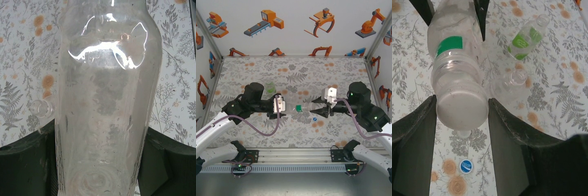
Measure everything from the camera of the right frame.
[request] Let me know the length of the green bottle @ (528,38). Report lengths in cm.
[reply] 14.1cm.
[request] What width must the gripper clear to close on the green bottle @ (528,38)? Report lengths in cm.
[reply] 5.9cm.
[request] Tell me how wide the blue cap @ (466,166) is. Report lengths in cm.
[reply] 2.8cm.
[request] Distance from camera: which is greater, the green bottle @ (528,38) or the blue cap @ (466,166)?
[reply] The green bottle.
